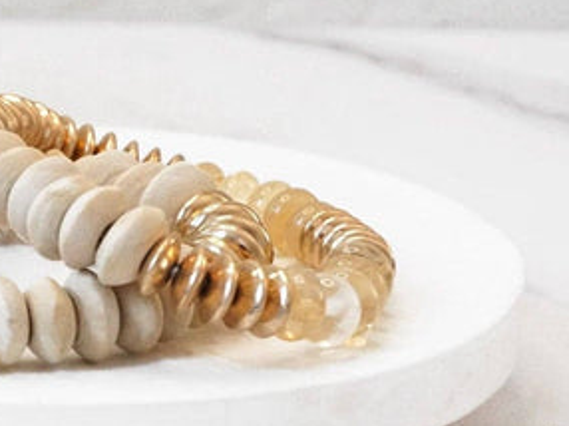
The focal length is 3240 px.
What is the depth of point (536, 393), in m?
0.444
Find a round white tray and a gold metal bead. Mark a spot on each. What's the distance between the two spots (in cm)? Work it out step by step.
Round white tray: at (26, 419), depth ≈ 38.6 cm
Gold metal bead: at (223, 225), depth ≈ 41.5 cm
Offset across the image ≈ 3.4 cm
Depth offset = 41.5 − 38.6 = 2.9 cm
Straight-line distance = √(offset across the image² + depth offset²) = √(3.4² + 2.9²) = 4.5 cm
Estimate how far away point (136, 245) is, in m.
0.402
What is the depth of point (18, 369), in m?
0.402
